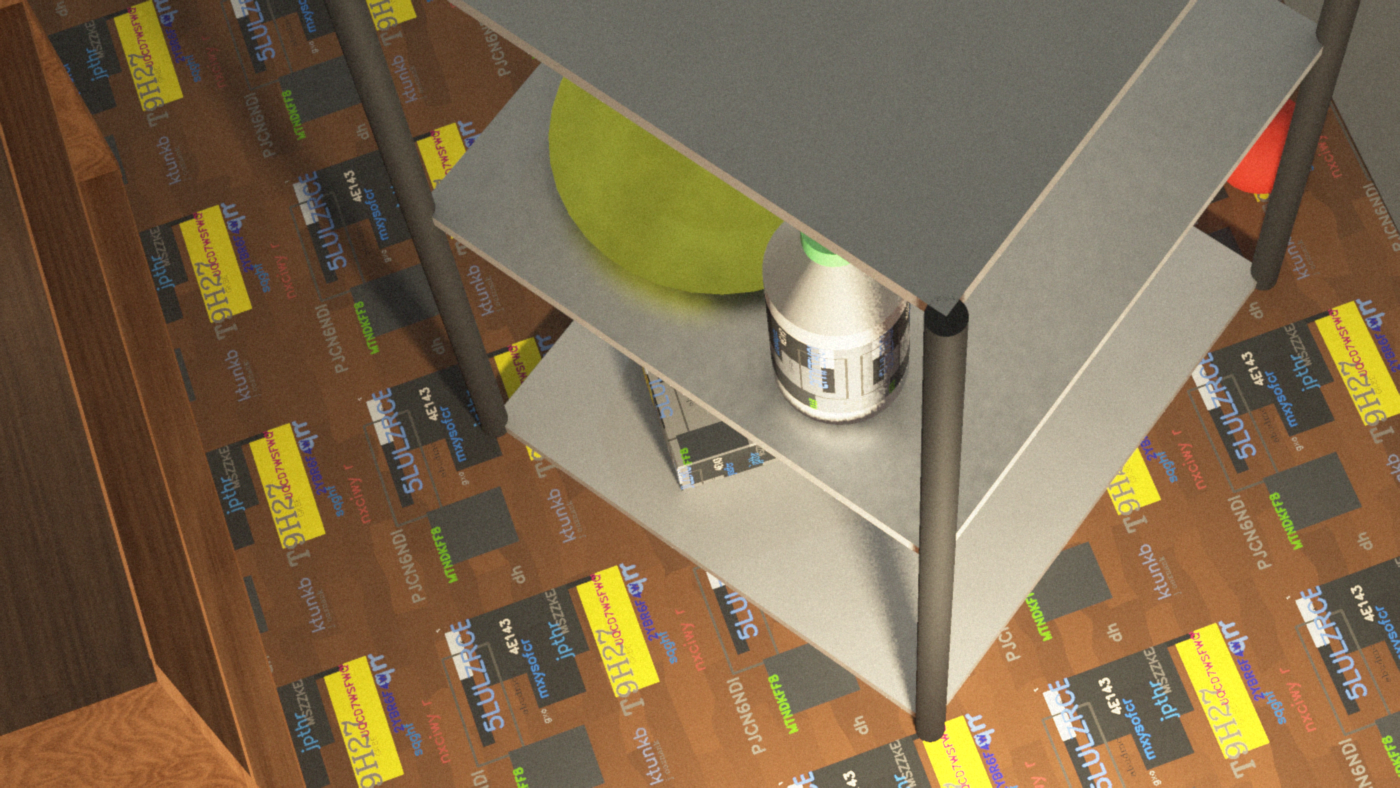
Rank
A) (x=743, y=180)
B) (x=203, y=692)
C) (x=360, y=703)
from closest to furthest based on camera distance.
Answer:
(x=743, y=180), (x=203, y=692), (x=360, y=703)

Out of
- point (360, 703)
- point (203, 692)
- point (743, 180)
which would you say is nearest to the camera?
point (743, 180)

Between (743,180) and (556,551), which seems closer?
(743,180)

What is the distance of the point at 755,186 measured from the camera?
43.99 inches

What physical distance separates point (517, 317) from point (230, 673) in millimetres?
272

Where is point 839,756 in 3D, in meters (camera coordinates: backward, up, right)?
(-1.638, -0.203, 0.078)

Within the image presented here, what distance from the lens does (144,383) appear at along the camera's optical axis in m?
1.74

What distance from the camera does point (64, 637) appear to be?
123.8 cm

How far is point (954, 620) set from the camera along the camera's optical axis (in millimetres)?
1652

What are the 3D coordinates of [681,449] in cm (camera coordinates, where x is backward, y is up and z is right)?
(-166.0, -3.2, -1.1)

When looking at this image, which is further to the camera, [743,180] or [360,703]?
[360,703]

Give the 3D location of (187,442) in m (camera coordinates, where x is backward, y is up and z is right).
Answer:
(-1.721, -0.029, -0.302)

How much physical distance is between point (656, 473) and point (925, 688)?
0.24 meters

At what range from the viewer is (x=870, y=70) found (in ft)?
3.71

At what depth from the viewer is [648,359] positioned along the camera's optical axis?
140.8cm

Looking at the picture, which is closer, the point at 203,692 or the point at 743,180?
the point at 743,180

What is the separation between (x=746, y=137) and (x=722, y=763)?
599 millimetres

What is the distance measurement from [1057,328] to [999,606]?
11.61 inches

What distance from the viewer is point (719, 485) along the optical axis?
5.548 feet

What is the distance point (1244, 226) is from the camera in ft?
5.71

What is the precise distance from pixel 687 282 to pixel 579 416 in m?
0.32

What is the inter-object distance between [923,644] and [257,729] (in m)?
0.41

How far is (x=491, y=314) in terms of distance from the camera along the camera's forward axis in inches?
68.92
